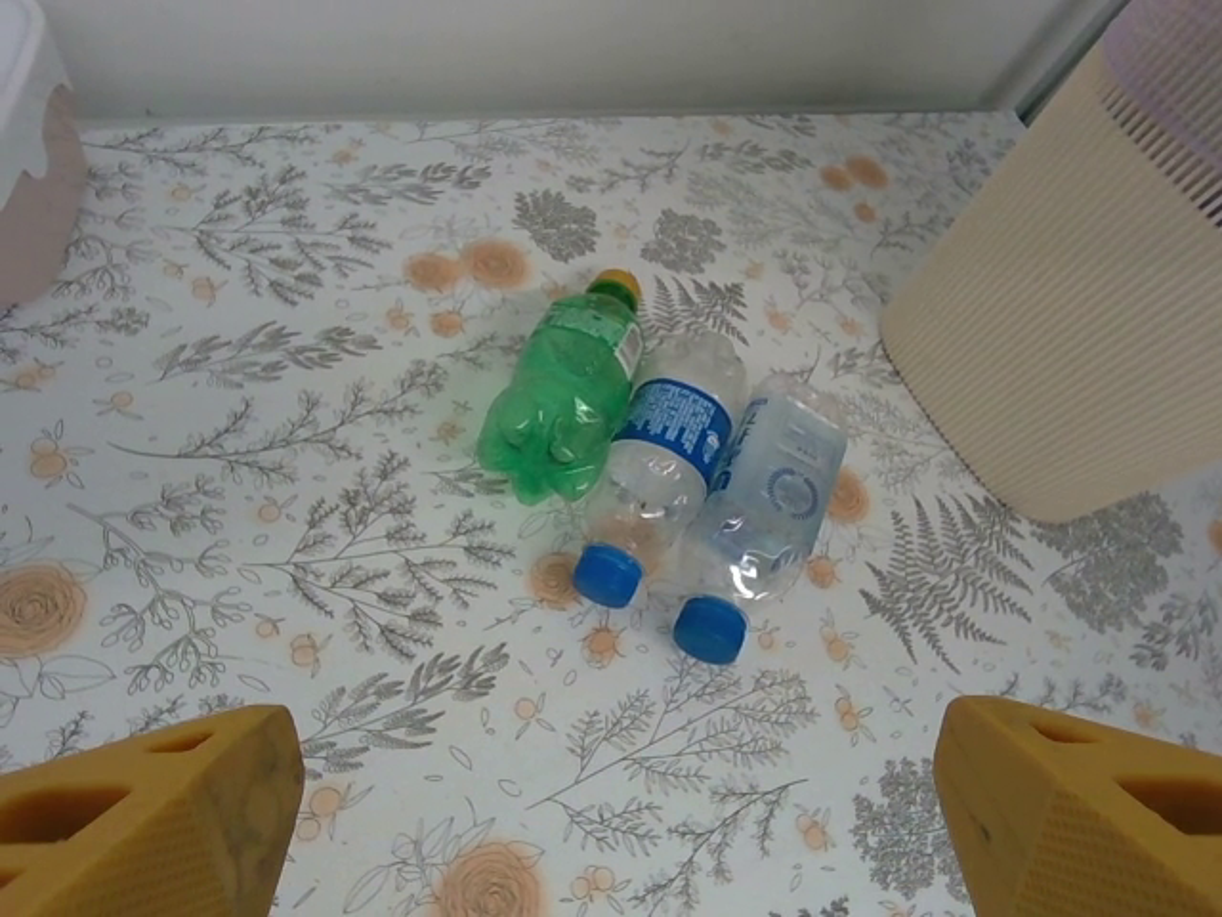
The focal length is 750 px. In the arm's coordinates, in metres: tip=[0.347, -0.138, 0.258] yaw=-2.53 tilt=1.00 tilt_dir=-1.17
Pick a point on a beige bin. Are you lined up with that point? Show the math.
Beige bin: at (1054, 335)
Where the gripper would land, going straight down: (435, 849)
Offset right in the image ~ 0.305 m
Offset up in the image ~ 0.249 m
Image right, in the arm's axes = (cos(yaw), sin(yaw)) = (cos(-2.53), sin(-2.53)) = (-0.819, -0.574)
Image up, in the arm's axes = (-sin(yaw), cos(yaw)) = (0.574, -0.819)
Move = offset right * image right + offset up * image up = 0.305 * (-0.819, -0.574) + 0.249 * (0.574, -0.819) = (-0.107, -0.379) m
Target = tip + move = (0.347, -0.138) + (-0.107, -0.379) = (0.240, -0.517) m
Length of the move = sqrt((-0.107)**2 + (-0.379)**2) = 0.394 m
Lined up (within 0.02 m)? 0.394 >= 0.02, so no
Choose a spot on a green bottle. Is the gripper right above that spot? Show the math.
Green bottle: at (548, 428)
Where the gripper would land, going straight down: (435, 849)
Offset right in the image ~ 0.029 m
Offset up in the image ~ 0.167 m
Image right, in the arm's axes = (cos(yaw), sin(yaw)) = (cos(-2.53), sin(-2.53)) = (-0.819, -0.574)
Image up, in the arm's axes = (-sin(yaw), cos(yaw)) = (0.574, -0.819)
Move = offset right * image right + offset up * image up = 0.029 * (-0.819, -0.574) + 0.167 * (0.574, -0.819) = (0.072, -0.153) m
Target = tip + move = (0.347, -0.138) + (0.072, -0.153) = (0.419, -0.291) m
Length of the move = sqrt(0.072**2 + (-0.153)**2) = 0.169 m
Lined up (within 0.02 m)? 0.169 >= 0.02, so no
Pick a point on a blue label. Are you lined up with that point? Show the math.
Blue label: at (673, 415)
Where the gripper would land, going straight down: (435, 849)
Offset right in the image ~ 0.093 m
Offset up in the image ~ 0.190 m
Image right, in the arm's axes = (cos(yaw), sin(yaw)) = (cos(-2.53), sin(-2.53)) = (-0.819, -0.574)
Image up, in the arm's axes = (-sin(yaw), cos(yaw)) = (0.574, -0.819)
Move = offset right * image right + offset up * image up = 0.093 * (-0.819, -0.574) + 0.190 * (0.574, -0.819) = (0.033, -0.209) m
Target = tip + move = (0.347, -0.138) + (0.033, -0.209) = (0.380, -0.347) m
Length of the move = sqrt(0.033**2 + (-0.209)**2) = 0.212 m
Lined up (within 0.02 m)? 0.212 >= 0.02, so no
